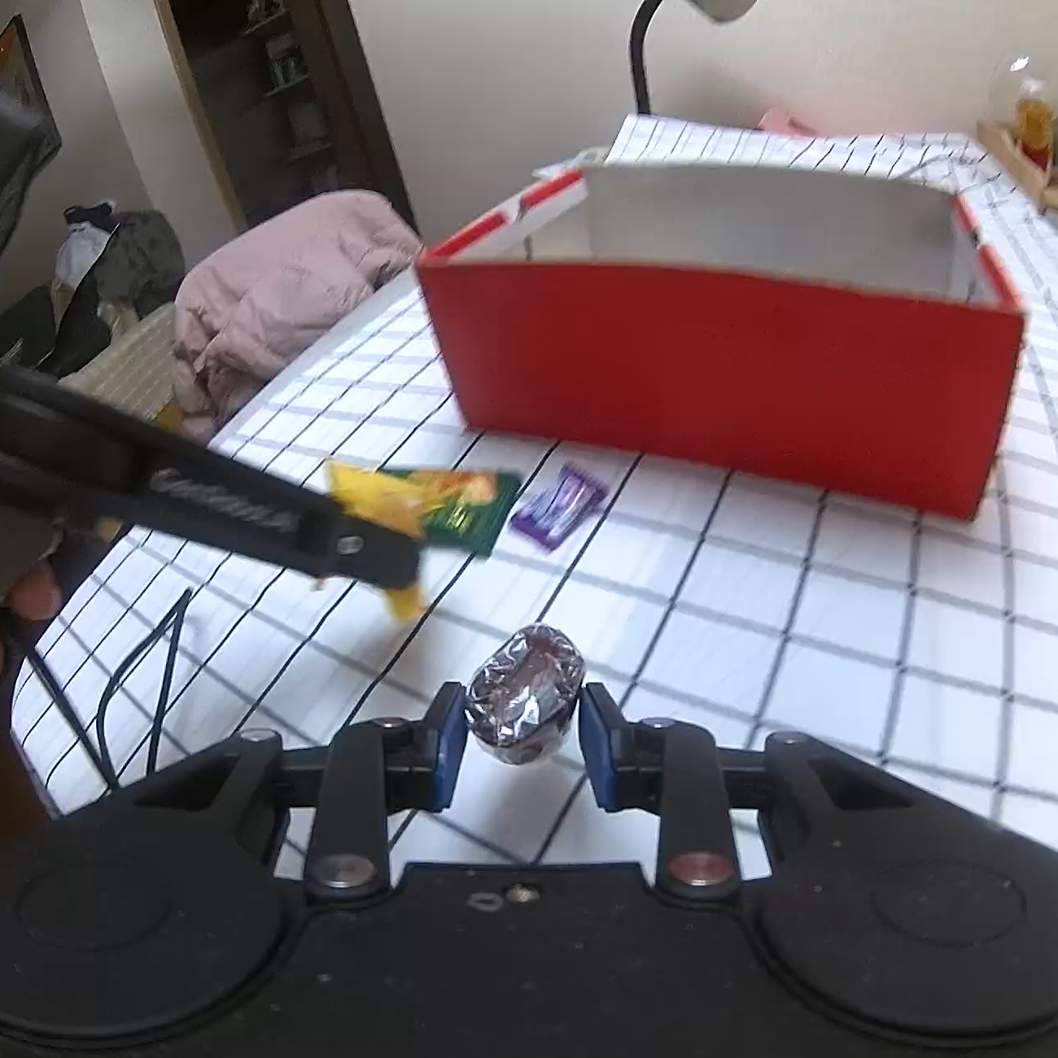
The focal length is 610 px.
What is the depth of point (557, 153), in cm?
108.7
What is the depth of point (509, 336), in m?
0.306
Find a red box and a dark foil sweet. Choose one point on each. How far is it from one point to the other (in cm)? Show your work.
Red box: at (819, 328), depth ≈ 21.6 cm
Dark foil sweet: at (521, 699), depth ≈ 13.3 cm
Gap in the image plane ≈ 17.5 cm
Depth gap = 21.6 − 13.3 = 8.3 cm
Straight-line distance = √(gap in the image plane² + depth gap²) = √(17.5² + 8.3²) = 19.4 cm
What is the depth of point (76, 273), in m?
1.485
